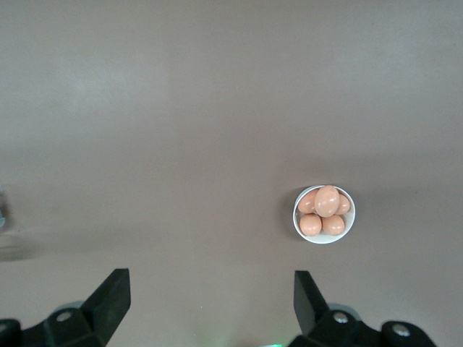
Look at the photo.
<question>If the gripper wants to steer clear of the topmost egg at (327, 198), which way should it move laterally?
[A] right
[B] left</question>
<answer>[B]</answer>
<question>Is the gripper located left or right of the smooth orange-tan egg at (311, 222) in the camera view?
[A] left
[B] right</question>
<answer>[A]</answer>
